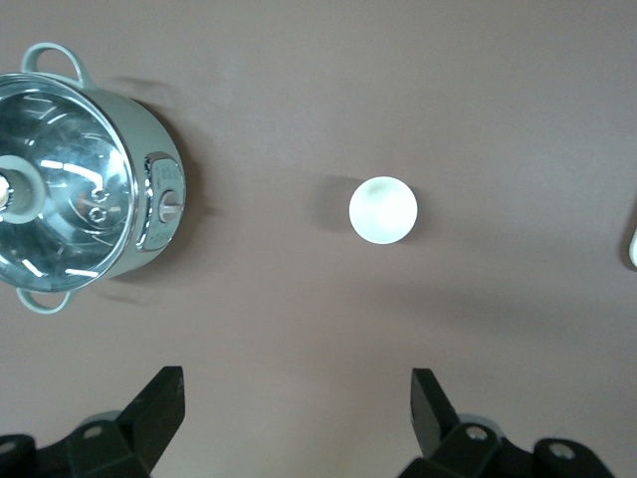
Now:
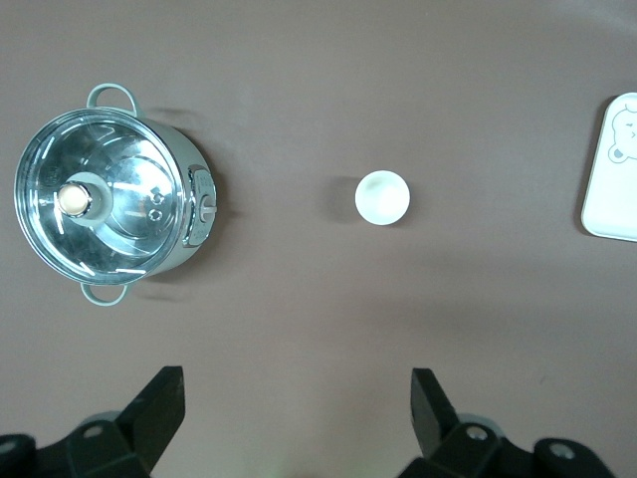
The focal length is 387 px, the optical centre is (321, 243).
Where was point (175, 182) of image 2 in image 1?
[128, 173]
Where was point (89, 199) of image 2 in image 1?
[9, 190]
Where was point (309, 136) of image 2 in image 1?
[302, 124]
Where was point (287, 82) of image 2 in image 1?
[280, 54]
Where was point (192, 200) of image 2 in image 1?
[148, 197]
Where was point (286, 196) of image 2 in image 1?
[271, 195]
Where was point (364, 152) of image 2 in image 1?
[368, 149]
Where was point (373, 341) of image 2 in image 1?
[362, 370]
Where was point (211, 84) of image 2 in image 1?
[188, 51]
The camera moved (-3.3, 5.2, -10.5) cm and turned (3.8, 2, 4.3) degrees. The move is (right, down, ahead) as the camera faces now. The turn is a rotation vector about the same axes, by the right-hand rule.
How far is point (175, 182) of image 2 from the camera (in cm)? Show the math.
Same point in image 1: (128, 173)
Lens distortion: small
With the camera's turn undone = (128, 173) rotated by (-3.8, -2, -4.3) degrees = (109, 213)
Disparity in x = 109 - 175 = -66 px
Pixels from centre = 109 - 321 = -212 px
Depth = (focal length · move right - pixels from centre · move ahead) / disparity = (387 · (-3.3) - (-212) · (-10.5)) / (-66) = (-1277.1 - 2226) / (-66) = -3503.1 / (-66) = 53.1 cm
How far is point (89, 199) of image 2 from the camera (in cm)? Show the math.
Same point in image 1: (9, 190)
Lens distortion: small
With the camera's turn undone = (9, 190) rotated by (-3.8, -2, -4.3) degrees = (-15, 239)
Disparity in x = -15 - 89 = -104 px
Pixels from centre = -15 - 321 = -336 px
Depth = (focal length · move right - pixels from centre · move ahead) / disparity = (387 · (-3.3) - (-336) · (-10.5)) / (-104) = (-1277.1 - 3528) / (-104) = -4805.1 / (-104) = 46.2 cm
